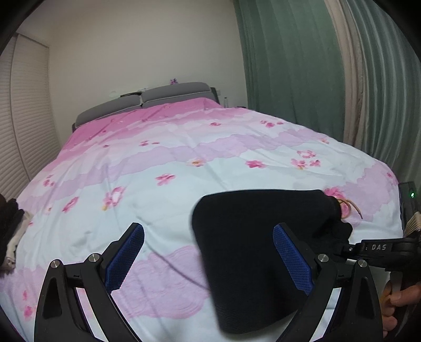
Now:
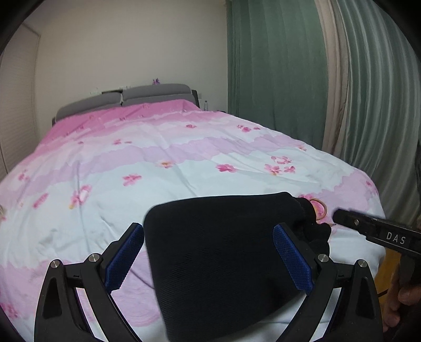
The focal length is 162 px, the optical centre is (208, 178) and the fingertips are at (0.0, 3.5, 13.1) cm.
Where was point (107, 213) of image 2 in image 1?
[143, 212]
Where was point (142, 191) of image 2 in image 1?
[177, 189]
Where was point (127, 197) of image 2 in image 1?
[162, 196]
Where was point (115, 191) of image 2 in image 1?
[150, 191]
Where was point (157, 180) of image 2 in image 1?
[191, 178]
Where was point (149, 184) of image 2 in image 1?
[184, 183]
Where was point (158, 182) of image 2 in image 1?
[192, 180]
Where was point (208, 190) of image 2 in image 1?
[241, 186]
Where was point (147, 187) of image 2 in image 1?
[182, 186]
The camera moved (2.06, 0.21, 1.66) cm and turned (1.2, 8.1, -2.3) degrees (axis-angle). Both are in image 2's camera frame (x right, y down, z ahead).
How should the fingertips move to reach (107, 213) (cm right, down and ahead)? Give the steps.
Match in image 1: (143, 212)
Lens distortion: too large to triangulate
Depth by eye ≈ 27.2 cm
Right of the camera ≈ -20.0 cm
Down from the camera ≈ 6.9 cm
Offset = (right, down, depth) - fingertips = (-20.0, 6.9, 27.2) - (0.0, 3.5, 13.1) = (-20.0, 3.4, 14.1) cm
Between the fingers? no
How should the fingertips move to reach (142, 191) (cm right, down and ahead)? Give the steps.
Match in image 1: (177, 189)
Lens distortion: too large to triangulate
Depth by eye ≈ 31.6 cm
Right of the camera ≈ -13.6 cm
Down from the camera ≈ 2.6 cm
Offset = (right, down, depth) - fingertips = (-13.6, 2.6, 31.6) - (0.0, 3.5, 13.1) = (-13.6, -0.9, 18.5) cm
Between the fingers? no
